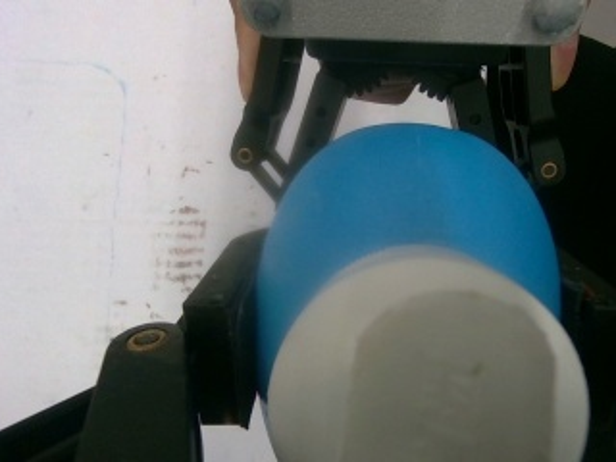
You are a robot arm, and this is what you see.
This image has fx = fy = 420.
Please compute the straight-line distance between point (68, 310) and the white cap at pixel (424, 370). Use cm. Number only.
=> 38.4
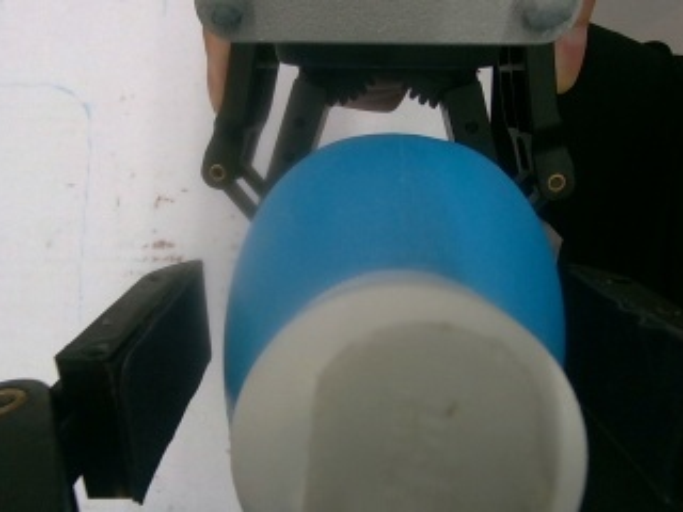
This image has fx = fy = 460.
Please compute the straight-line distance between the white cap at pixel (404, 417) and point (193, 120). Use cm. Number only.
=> 32.9
